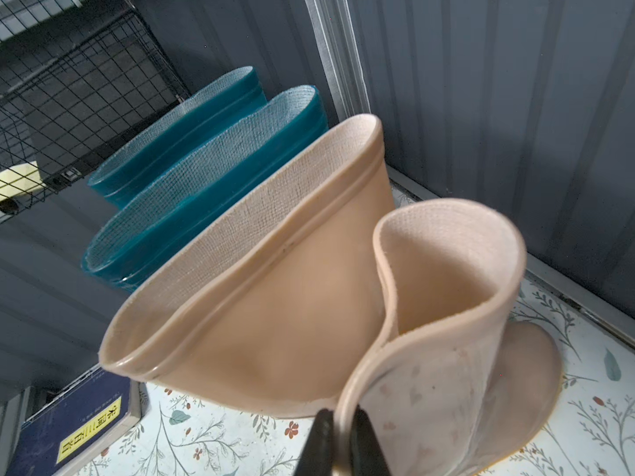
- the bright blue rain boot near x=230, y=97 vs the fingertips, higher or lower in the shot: Higher
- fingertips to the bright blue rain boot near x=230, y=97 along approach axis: 0.227 metres
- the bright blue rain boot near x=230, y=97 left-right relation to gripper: Left
